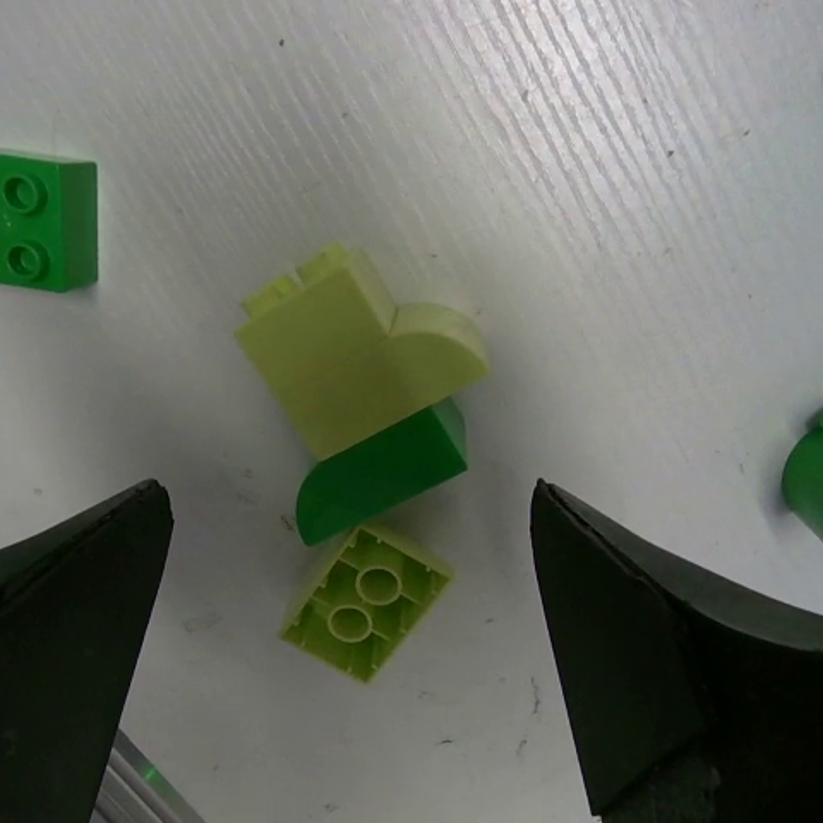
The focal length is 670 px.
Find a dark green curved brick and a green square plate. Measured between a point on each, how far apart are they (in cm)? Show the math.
Dark green curved brick: at (386, 480), depth ≈ 16.7 cm
Green square plate: at (14, 216), depth ≈ 16.2 cm
Offset in the image plane ≈ 11.1 cm
Depth offset = 16.7 - 16.2 = 0.5 cm
Total distance = sqrt(offset in the image plane^2 + depth offset^2) = sqrt(11.1^2 + 0.5^2) = 11.1 cm
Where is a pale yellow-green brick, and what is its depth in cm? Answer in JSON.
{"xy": [350, 347], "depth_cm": 15.3}
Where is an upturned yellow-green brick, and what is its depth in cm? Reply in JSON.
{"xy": [366, 604], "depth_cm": 19.3}
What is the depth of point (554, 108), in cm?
16.1
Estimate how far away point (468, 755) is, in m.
0.239
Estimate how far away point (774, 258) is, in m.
0.169
